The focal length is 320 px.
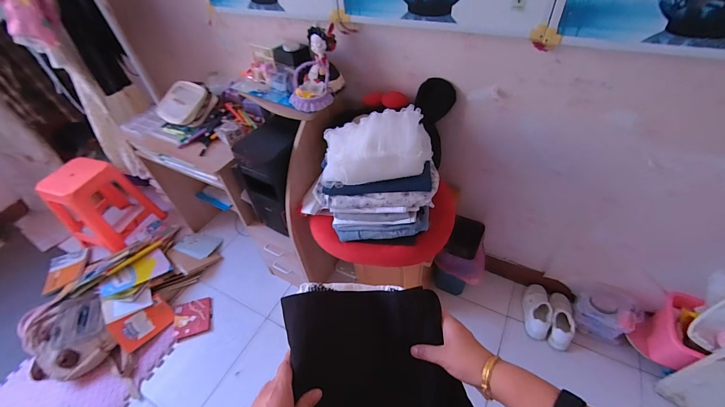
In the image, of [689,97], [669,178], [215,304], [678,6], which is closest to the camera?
[678,6]

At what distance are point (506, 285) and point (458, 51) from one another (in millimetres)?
1124

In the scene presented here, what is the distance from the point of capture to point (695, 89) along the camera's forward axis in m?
0.82

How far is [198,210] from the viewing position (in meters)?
2.02

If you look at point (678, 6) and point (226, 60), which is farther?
point (226, 60)

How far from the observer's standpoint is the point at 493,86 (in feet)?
3.39

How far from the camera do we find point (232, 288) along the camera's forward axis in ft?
5.76

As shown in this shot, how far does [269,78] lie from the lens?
121.2 cm

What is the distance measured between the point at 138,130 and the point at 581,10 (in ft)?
5.58

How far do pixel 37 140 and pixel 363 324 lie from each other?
2.50 metres

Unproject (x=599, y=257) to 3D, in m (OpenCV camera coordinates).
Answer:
(0.942, 0.214, 1.265)

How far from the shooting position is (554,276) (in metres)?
1.44

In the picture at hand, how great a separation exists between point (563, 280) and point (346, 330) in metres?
1.31

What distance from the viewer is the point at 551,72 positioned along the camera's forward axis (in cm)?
93.6

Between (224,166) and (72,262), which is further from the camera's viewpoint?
(72,262)

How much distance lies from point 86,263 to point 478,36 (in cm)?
242.7

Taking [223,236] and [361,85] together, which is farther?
[223,236]

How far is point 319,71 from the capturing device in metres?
1.14

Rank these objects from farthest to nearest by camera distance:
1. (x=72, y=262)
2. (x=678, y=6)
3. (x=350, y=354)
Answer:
(x=72, y=262), (x=678, y=6), (x=350, y=354)

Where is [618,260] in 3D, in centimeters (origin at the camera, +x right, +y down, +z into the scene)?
(99.6, 22.4, 123.8)

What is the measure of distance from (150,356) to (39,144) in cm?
152.7

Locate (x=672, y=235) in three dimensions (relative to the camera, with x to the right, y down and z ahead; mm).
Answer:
(1186, 121, 1217)

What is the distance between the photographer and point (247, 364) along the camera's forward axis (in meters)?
1.46
